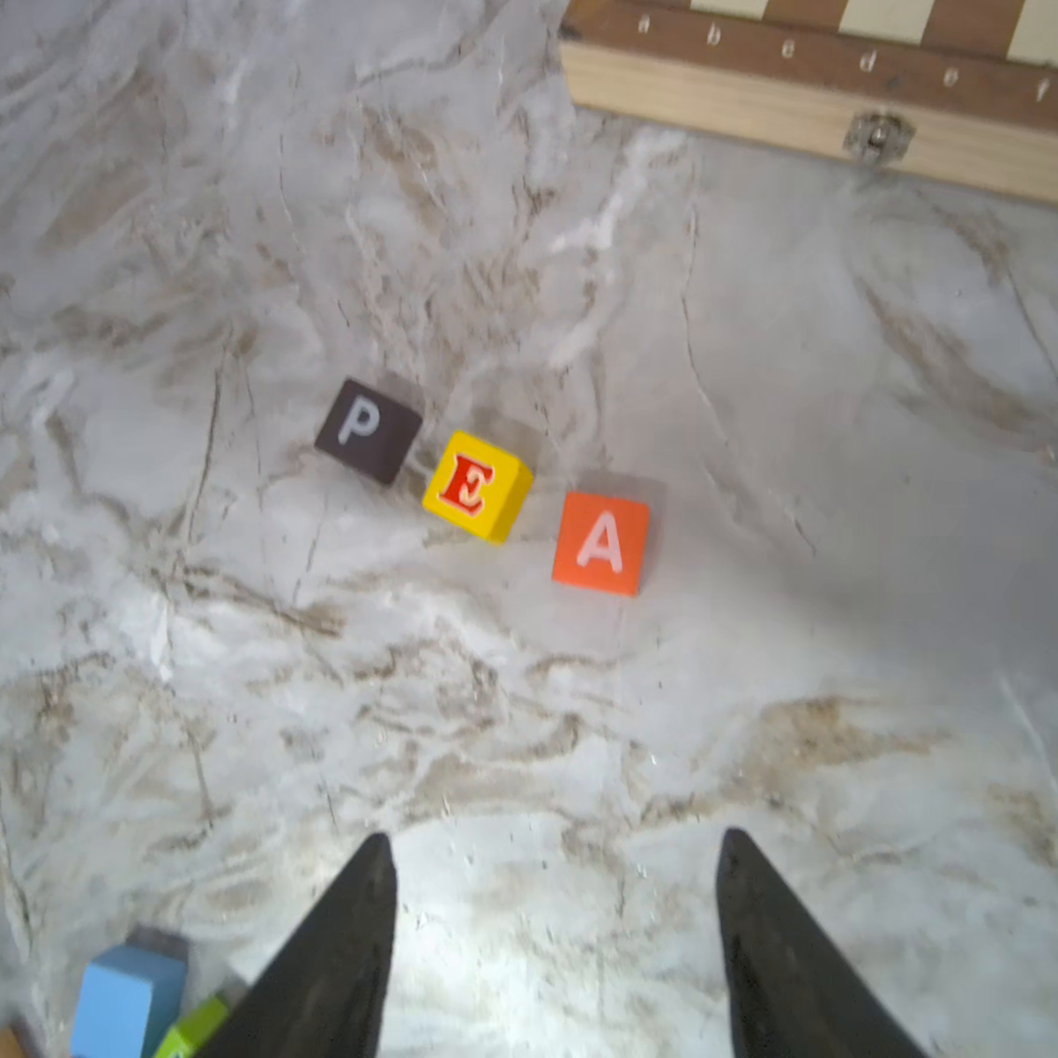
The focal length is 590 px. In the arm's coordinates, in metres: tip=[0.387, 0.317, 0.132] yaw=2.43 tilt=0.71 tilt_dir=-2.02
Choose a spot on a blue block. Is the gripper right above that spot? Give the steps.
Blue block: pixel (131, 982)
Spot straight below the gripper: (630, 761)
Error right in the picture ≈ -0.176 m
Error up in the picture ≈ -0.074 m
Picture right, in the arm's axes = (cos(yaw), sin(yaw)) = (cos(2.43), sin(2.43)) = (-0.757, 0.653)
Picture up, in the arm's axes = (-sin(yaw), cos(yaw)) = (-0.653, -0.757)
Move = error right * picture right + error up * picture up = -0.176 * (-0.757, 0.653) + (-0.074) * (-0.653, -0.757) = (0.182, -0.059) m
Target = tip + move = (0.387, 0.317) + (0.182, -0.059) = (0.569, 0.258) m
Distance to move = sqrt(0.182^2 + (-0.059)^2) = 0.191 m
Lined up (within 0.02 m)? 0.191 >= 0.02, so no
